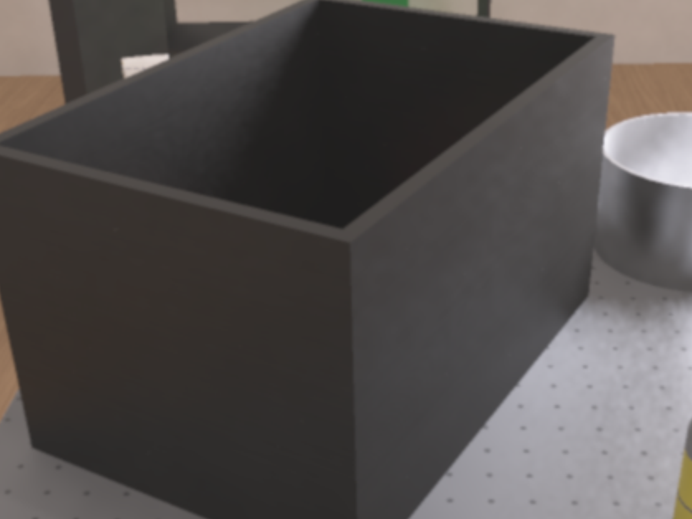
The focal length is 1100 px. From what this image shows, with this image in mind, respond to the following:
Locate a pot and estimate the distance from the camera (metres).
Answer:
(686, 219), 0.890 metres

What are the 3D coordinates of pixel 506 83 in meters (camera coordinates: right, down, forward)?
(0.125, -0.137, 0.866)

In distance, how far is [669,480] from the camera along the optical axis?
27.75 inches

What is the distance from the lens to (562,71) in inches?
29.28

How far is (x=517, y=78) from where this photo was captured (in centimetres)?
85.9

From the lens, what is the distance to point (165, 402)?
2.146 ft

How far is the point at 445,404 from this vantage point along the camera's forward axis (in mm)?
687

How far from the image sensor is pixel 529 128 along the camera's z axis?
2.312 feet

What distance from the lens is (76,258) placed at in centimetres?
64.1

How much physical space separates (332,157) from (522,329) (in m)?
0.28

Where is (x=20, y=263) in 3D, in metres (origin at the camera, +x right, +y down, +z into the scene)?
(-0.197, 0.003, 0.671)

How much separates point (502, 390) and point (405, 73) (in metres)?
0.28

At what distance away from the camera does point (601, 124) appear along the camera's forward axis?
0.84 metres
